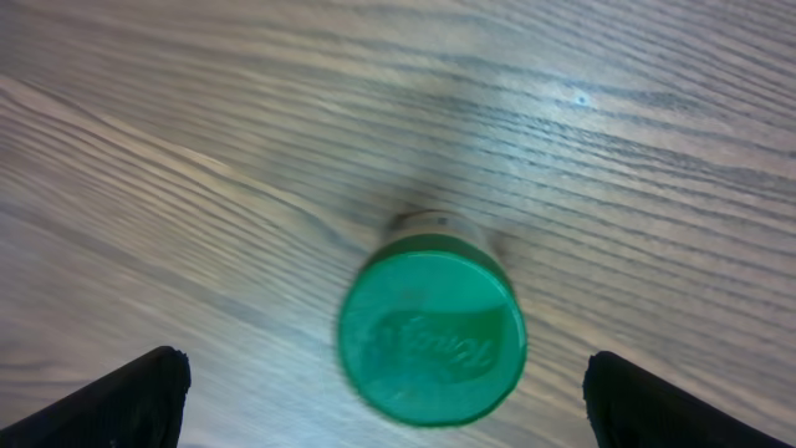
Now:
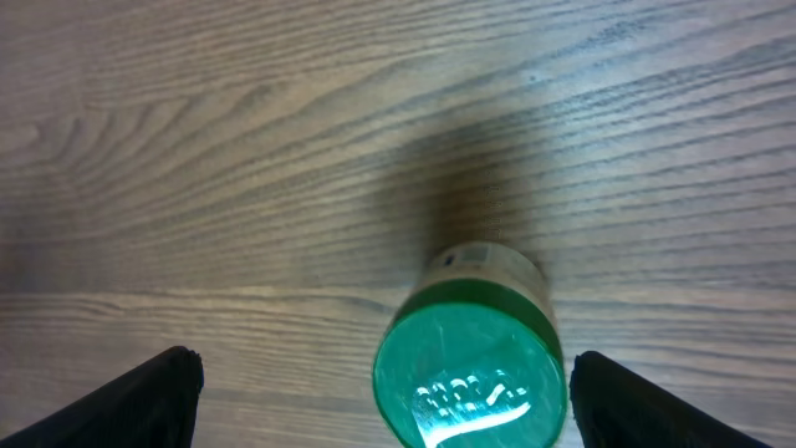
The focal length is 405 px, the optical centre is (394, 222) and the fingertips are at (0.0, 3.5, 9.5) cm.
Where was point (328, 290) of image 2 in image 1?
[289, 196]
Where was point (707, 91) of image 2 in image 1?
[700, 185]
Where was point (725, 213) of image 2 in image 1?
[660, 287]
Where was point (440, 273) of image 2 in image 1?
[437, 228]
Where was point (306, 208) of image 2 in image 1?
[309, 105]
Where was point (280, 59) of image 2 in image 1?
out of view
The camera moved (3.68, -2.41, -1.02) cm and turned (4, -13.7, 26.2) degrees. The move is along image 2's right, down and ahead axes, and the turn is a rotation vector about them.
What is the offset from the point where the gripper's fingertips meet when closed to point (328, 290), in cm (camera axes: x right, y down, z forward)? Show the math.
Match in image 1: (289, 196)
Lens distortion: small
With the camera's turn undone = (289, 196) rotated by (-4, 13.7, -26.2) degrees = (390, 250)
Disparity in x = 390 - 328 = 62 px
Pixels from centre = 390 - 394 = -4 px
Depth = (focal length * move right - pixels from centre * move ahead) / disparity = (405 * 3.68 - (-4) * (-1.02)) / 62 = (1490.4 - 4.08) / 62 = 1486.32 / 62 = 24.0 cm
Right of the camera = (x - centre x) * depth / focal length = (328 - 394) * 24.0 / 405 = -3.9 cm
Down from the camera = (y - centre y) * depth / focal length = (290 - 222) * 24.0 / 405 = 4.0 cm
Offset = (right, down, depth) - fingertips = (-3.9, 4.0, 24.0) - (0.0, 3.5, 9.5) = (-3.9, 0.5, 14.5) cm
Between the fingers? no
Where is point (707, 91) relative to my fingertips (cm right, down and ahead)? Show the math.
Match in image 1: (700, 185)
Lens distortion: small
With the camera's turn undone = (700, 185) rotated by (-4, 13.7, -26.2) degrees = (820, 22)
Disparity in x = 820 - 707 = 113 px
Pixels from centre = 820 - 394 = 426 px
Depth = (focal length * move right - pixels from centre * move ahead) / disparity = (405 * 3.68 - 426 * (-1.02)) / 113 = (1490.4 - (-434.52)) / 113 = 1924.92 / 113 = 17.0 cm
Right of the camera ~ 13.3 cm
Down from the camera ~ -5.6 cm
Offset = (right, down, depth) - fingertips = (13.3, -5.6, 17.0) - (0.0, 3.5, 9.5) = (13.3, -9.1, 7.5) cm
Between the fingers? no
